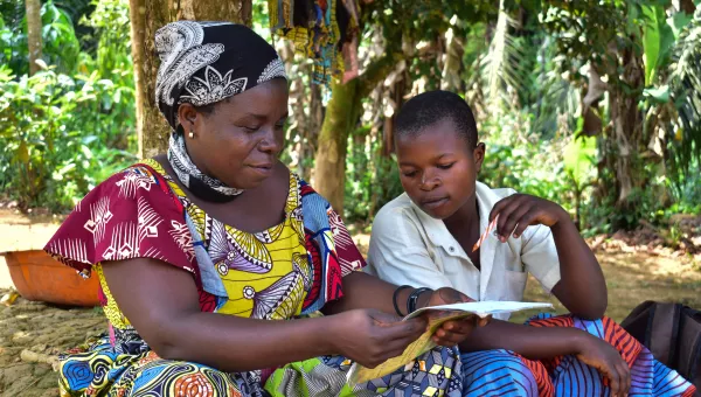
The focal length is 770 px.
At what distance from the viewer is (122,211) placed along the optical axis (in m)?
1.84

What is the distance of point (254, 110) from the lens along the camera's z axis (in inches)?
76.0

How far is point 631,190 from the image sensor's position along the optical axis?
745 cm

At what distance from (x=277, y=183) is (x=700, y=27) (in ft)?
20.2

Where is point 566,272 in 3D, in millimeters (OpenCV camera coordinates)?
(681, 234, 2422)

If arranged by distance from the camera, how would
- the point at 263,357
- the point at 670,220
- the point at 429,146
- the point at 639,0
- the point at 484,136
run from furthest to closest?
the point at 484,136, the point at 670,220, the point at 639,0, the point at 429,146, the point at 263,357

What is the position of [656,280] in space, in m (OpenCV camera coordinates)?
(2.41, 0.65, 6.05)

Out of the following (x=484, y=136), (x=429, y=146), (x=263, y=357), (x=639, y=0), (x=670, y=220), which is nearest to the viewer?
(x=263, y=357)

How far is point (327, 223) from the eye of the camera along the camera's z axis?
225cm

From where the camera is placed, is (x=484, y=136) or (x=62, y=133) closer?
(x=62, y=133)

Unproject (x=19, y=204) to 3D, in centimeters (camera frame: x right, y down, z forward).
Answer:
(-363, 7, 840)

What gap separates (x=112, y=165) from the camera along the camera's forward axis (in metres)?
8.88

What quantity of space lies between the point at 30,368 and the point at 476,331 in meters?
1.99

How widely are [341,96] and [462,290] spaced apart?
3.48 metres

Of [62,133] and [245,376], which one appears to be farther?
[62,133]

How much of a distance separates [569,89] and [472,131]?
8.37 meters

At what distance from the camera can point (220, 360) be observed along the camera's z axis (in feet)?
5.65

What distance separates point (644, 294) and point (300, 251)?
4121mm

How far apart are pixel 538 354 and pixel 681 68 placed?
579 cm

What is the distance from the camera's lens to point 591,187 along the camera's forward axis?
26.5ft

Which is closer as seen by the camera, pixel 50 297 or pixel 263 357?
pixel 263 357

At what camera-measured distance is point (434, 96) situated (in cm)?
253

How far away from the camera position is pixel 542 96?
12422 mm
